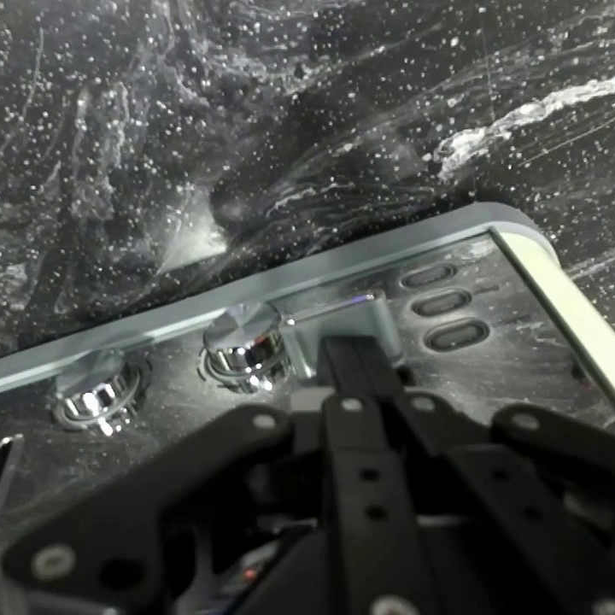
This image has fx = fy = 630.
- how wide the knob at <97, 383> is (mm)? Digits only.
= 28
